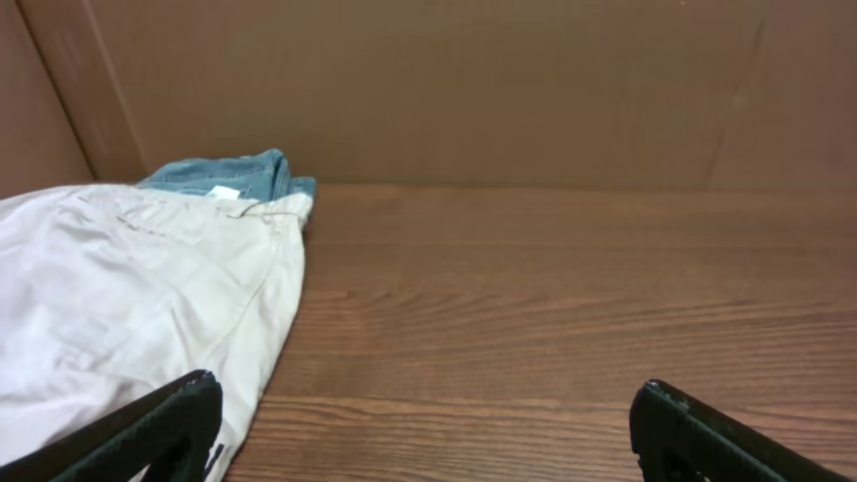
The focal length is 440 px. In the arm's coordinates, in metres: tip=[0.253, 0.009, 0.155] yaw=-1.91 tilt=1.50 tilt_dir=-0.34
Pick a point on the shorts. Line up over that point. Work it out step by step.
Shorts: pixel (122, 308)
Spot straight below the gripper: below the picture
Offset right in the picture ≈ -0.235 m
Offset up in the picture ≈ 0.196 m
Picture right, in the arm's axes = (cos(yaw), sin(yaw)) = (cos(-1.91), sin(-1.91)) = (-0.333, -0.943)
Picture up, in the arm's axes = (-sin(yaw), cos(yaw)) = (0.943, -0.333)
Move = offset right * picture right + offset up * picture up = -0.235 * (-0.333, -0.943) + 0.196 * (0.943, -0.333) = (0.263, 0.156) m
Goal = tip + move = (0.253, 0.009) + (0.263, 0.156) = (0.516, 0.165) m
Length of the move = sqrt(0.263^2 + 0.156^2) = 0.306 m
Lined up before moving (within 0.02 m)? 0.306 >= 0.02, so no
